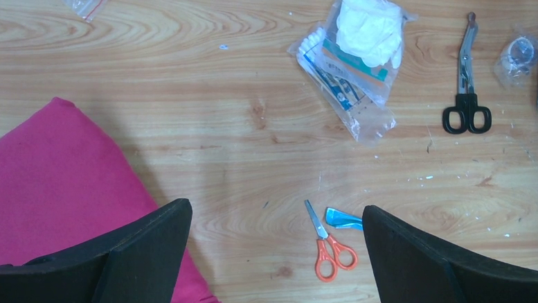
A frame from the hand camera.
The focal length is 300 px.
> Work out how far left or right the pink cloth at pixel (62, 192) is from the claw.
Left by 6.8 in.
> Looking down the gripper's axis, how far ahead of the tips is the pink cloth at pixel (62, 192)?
2.2 in.
